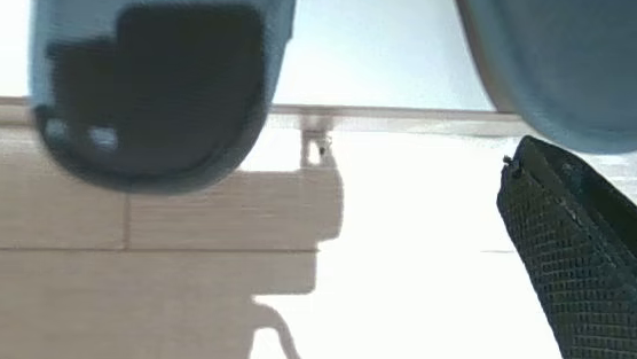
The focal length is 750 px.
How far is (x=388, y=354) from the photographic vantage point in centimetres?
35.9

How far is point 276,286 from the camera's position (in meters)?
0.343

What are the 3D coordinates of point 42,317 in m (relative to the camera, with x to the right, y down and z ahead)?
(-0.120, 0.060, 0.307)

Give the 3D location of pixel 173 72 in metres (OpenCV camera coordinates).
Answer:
(-0.049, -0.036, 0.243)

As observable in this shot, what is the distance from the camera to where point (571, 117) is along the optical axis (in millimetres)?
289

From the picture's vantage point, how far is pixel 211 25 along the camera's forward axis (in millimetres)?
248

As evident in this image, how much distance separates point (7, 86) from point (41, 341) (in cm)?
12.3

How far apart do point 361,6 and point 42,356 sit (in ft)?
0.641

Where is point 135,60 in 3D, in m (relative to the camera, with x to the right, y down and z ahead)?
(-0.061, -0.040, 0.240)

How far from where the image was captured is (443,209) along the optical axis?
1.226 ft

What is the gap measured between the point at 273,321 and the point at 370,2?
0.148m

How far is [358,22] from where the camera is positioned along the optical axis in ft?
0.926

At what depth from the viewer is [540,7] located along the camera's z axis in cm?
29.1

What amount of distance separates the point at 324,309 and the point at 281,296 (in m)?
0.022

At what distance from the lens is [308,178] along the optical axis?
1.151ft

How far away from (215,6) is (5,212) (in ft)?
0.447

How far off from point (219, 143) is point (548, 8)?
134mm

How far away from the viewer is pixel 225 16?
0.249m
